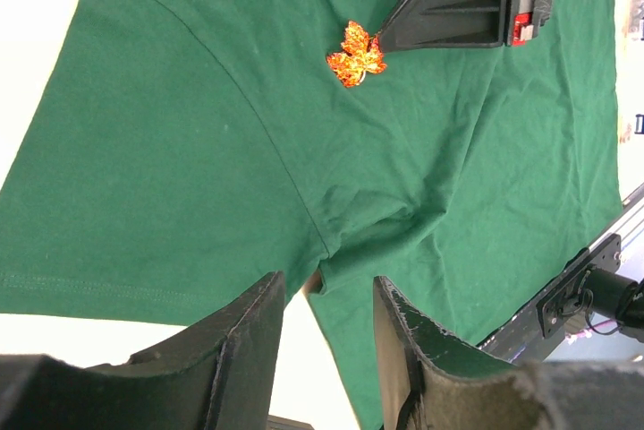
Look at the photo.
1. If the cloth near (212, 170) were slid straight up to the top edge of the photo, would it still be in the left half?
Yes
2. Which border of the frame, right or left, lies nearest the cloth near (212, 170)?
Left
